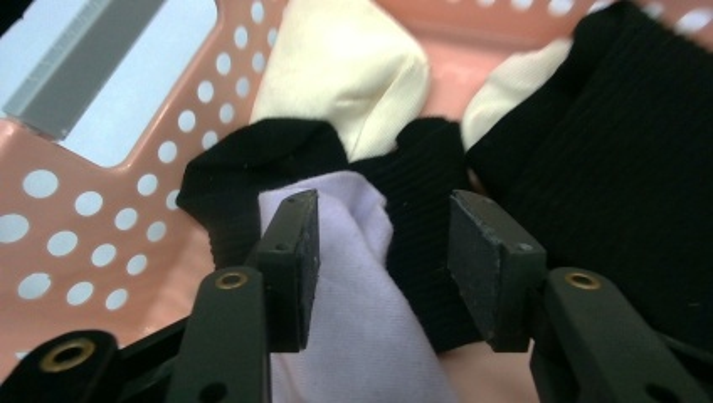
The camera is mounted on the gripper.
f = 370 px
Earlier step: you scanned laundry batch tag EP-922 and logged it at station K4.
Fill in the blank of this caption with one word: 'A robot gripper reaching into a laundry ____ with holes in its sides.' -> Basket
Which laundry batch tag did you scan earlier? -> Tag EP-922
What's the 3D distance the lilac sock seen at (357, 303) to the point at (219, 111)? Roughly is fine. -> ~11 cm
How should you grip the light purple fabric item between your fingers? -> Pinch it gently, then lift slowly.
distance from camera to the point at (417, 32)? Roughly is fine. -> ~18 cm
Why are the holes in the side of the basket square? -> They aren't square; the small holes in the side are round.
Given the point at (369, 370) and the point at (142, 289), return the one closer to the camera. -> the point at (369, 370)
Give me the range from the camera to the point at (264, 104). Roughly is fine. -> ~17 cm
